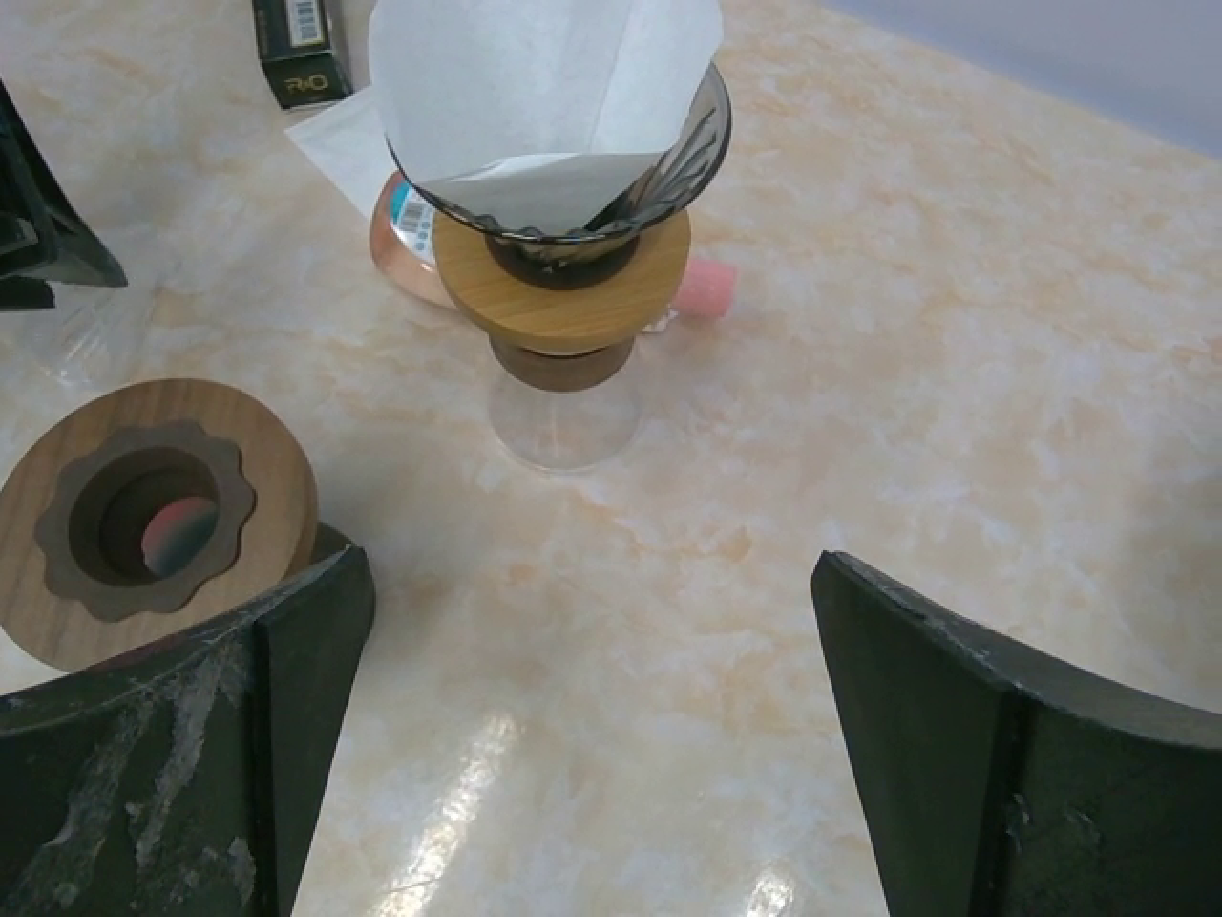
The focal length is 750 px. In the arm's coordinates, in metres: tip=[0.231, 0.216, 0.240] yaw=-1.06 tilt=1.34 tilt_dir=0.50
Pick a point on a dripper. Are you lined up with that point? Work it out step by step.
Dripper: pixel (566, 214)
Spot straight below the gripper: (584, 724)
Offset right in the image ≈ -0.008 m
Offset up in the image ≈ 0.116 m
Image right, in the arm's axes = (cos(yaw), sin(yaw)) = (cos(-1.06), sin(-1.06)) = (0.489, -0.872)
Image up, in the arm's axes = (-sin(yaw), cos(yaw)) = (0.872, 0.489)
Move = offset right × image right + offset up × image up = -0.008 × (0.489, -0.872) + 0.116 × (0.872, 0.489) = (0.097, 0.064) m
New position = tip + move = (0.231, 0.216) + (0.097, 0.064) = (0.328, 0.280) m
Distance to move = √(0.097² + 0.064²) = 0.116 m
Lined up (within 0.02 m)? 0.116 ≥ 0.02, so no
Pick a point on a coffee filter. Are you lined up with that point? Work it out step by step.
Coffee filter: pixel (533, 77)
Spot straight below the gripper: (584, 724)
Offset right in the image ≈ -0.022 m
Offset up in the image ≈ 0.184 m
Image right, in the arm's axes = (cos(yaw), sin(yaw)) = (cos(-1.06), sin(-1.06)) = (0.489, -0.872)
Image up, in the arm's axes = (-sin(yaw), cos(yaw)) = (0.872, 0.489)
Move = offset right × image right + offset up × image up = -0.022 × (0.489, -0.872) + 0.184 × (0.872, 0.489) = (0.150, 0.109) m
New position = tip + move = (0.231, 0.216) + (0.150, 0.109) = (0.381, 0.325) m
Distance to move = √(0.150² + 0.109²) = 0.185 m
Lined up (within 0.02 m)? 0.185 ≥ 0.02, so no
